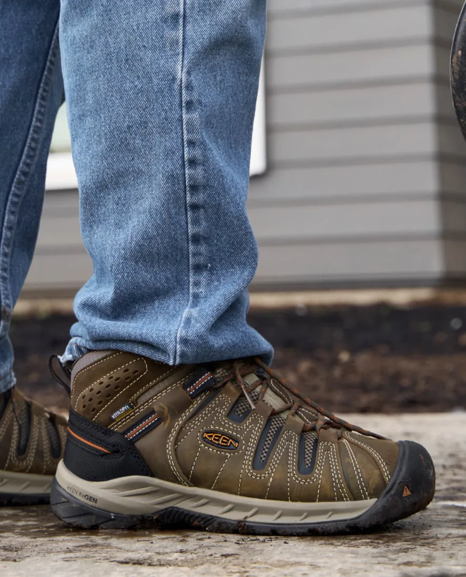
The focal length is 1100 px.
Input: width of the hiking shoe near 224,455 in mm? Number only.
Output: 137
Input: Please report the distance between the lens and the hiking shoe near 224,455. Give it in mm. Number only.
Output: 893
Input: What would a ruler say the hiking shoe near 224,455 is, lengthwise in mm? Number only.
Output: 296
